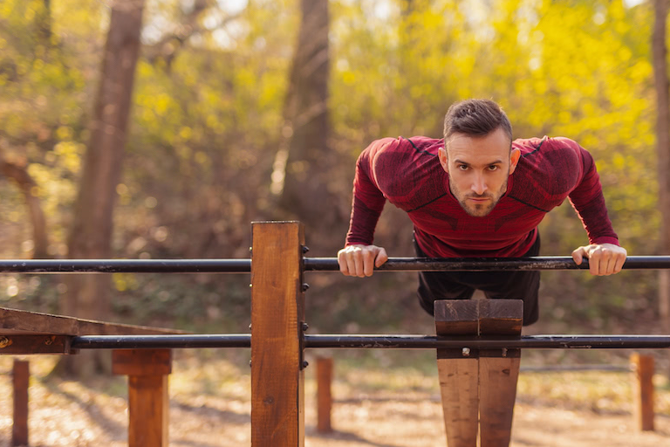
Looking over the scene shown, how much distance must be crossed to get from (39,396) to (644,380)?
5946 mm

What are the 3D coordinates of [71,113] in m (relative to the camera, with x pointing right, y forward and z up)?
(-3.98, 10.72, 1.65)

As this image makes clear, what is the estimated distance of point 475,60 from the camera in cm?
1017

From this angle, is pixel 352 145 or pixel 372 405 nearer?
pixel 372 405

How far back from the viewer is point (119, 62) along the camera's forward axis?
323 inches

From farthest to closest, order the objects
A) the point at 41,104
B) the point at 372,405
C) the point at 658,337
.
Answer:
1. the point at 41,104
2. the point at 372,405
3. the point at 658,337

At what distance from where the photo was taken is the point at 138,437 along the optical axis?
10.3ft

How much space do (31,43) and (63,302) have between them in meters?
3.72

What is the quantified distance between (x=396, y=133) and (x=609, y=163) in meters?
3.45

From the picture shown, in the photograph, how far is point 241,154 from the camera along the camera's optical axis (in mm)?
10959

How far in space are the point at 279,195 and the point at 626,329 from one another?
5.84 meters

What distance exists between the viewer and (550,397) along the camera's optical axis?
7587mm

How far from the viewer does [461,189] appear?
2425 mm

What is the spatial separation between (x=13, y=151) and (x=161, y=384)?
804cm

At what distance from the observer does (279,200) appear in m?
11.1

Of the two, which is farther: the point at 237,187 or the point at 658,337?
the point at 237,187

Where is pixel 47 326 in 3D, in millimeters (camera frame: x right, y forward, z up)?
(-873, 2148, -313)

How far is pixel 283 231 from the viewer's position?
2288mm

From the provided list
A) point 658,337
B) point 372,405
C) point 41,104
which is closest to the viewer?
point 658,337

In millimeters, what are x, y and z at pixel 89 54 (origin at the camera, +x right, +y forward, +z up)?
(-3514, 10185, 2419)

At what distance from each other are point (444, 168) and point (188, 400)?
572 centimetres

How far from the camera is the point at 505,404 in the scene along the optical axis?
10.1 ft

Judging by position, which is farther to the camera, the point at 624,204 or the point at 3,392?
the point at 624,204
